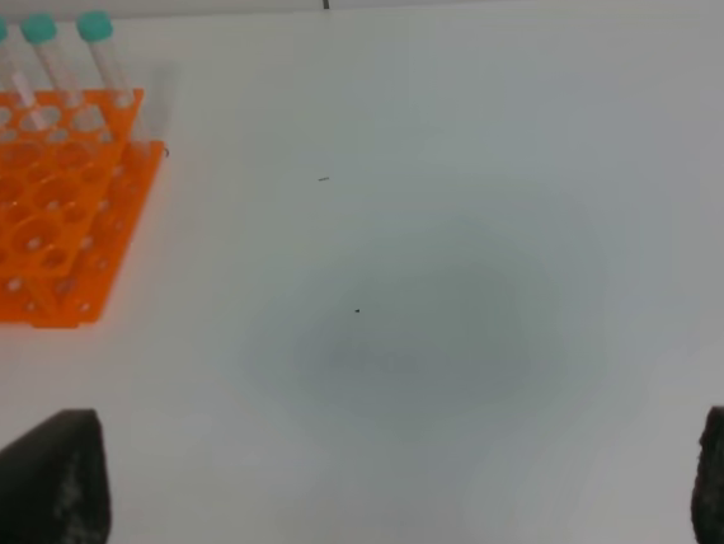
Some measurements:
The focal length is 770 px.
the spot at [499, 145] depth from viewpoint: 0.475 m
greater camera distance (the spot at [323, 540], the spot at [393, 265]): the spot at [393, 265]
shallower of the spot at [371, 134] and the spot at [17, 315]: the spot at [17, 315]
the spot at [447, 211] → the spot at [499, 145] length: 0.067 m
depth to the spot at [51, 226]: 0.384 m
